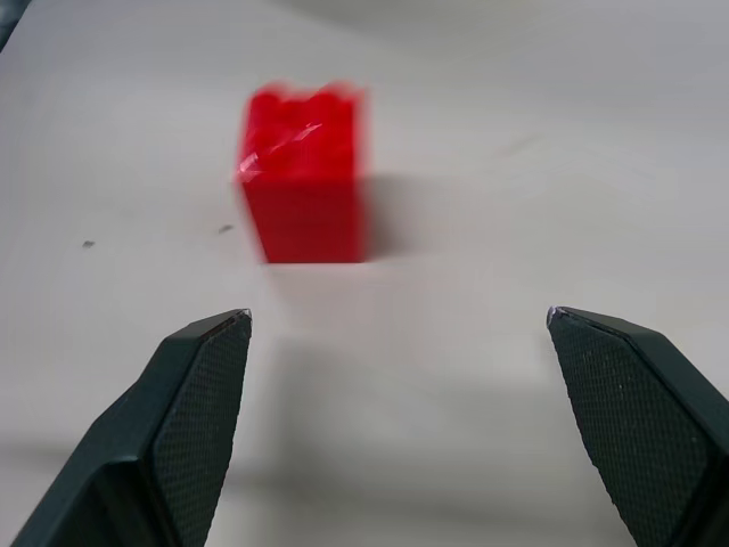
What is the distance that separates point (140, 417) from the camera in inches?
2.40

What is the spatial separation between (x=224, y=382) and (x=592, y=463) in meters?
0.069

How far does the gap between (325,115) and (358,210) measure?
0.92 inches

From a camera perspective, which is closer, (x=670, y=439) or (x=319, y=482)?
(x=670, y=439)

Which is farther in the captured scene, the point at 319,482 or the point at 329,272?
the point at 329,272

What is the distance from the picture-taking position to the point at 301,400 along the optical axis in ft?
0.340

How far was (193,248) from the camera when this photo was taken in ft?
0.417

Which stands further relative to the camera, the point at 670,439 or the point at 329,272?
the point at 329,272

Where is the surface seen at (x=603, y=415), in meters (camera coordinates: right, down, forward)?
(0.043, 0.025, 0.079)

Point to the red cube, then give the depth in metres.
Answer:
[303,170], 0.098 metres

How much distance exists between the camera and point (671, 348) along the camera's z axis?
7.2 centimetres

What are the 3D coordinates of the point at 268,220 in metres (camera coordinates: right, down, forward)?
(-0.022, -0.012, 0.108)

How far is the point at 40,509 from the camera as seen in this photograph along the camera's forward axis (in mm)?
53

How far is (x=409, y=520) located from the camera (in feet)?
0.295

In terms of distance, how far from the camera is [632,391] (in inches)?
2.82

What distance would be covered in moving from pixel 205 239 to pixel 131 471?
0.081m

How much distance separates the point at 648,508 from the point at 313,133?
93 millimetres

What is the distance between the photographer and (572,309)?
0.309 ft
